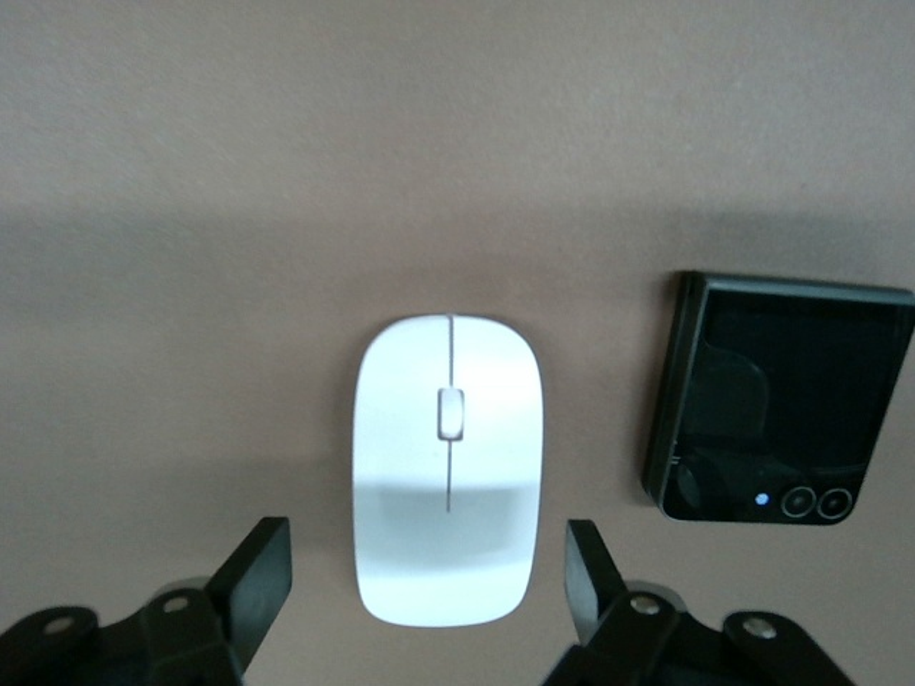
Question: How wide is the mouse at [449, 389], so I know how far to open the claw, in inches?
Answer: Approx. 2.2in.

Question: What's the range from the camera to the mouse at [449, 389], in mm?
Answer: Approx. 156mm.

